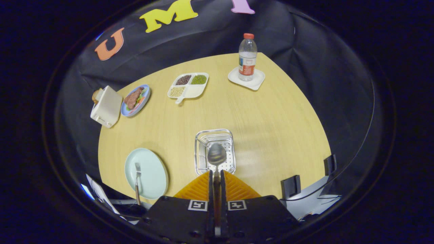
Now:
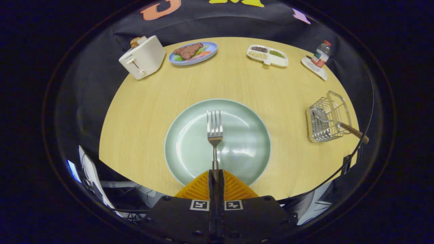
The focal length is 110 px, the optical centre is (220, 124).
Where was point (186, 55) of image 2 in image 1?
[130, 105]
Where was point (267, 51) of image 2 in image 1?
[189, 79]
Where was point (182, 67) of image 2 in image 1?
[130, 117]
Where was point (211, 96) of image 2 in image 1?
[142, 142]
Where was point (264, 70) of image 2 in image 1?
[179, 109]
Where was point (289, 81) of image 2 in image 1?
[198, 114]
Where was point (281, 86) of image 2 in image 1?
[188, 123]
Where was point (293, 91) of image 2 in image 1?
[199, 125]
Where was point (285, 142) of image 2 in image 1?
[184, 174]
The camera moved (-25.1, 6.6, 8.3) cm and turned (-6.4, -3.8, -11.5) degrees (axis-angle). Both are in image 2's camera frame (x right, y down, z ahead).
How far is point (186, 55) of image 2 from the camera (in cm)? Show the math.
Same point in image 1: (130, 105)
Lens distortion: too large to triangulate
Depth ≈ 31.7 cm
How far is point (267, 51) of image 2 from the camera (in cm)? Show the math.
Same point in image 1: (189, 79)
Lens distortion: too large to triangulate
Depth ≈ 32.1 cm
